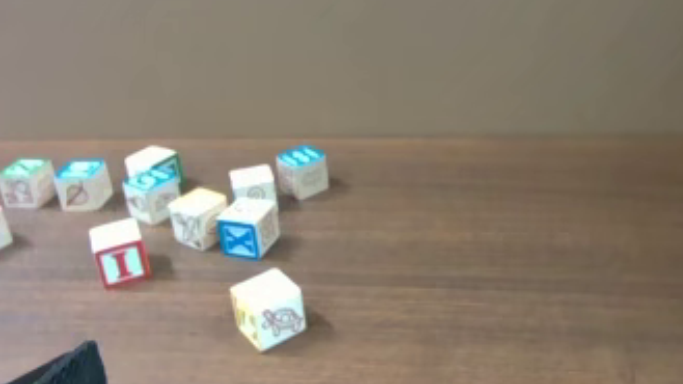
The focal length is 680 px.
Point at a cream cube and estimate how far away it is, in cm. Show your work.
Position in the image: (198, 206)
Opposite edges: (186, 246), (202, 190)
Apparent size = sqrt((202 - 186)^2 + (246 - 190)^2) = 58 px
True size ≈ 4.1 cm
Depth = focal length * true size / apparent size = 680 * 4.1 / 58 = 48.1 cm
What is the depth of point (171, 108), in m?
0.653
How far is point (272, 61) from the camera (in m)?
0.627
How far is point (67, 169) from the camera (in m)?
0.531
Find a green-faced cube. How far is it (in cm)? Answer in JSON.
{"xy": [28, 189], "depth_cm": 53.3}
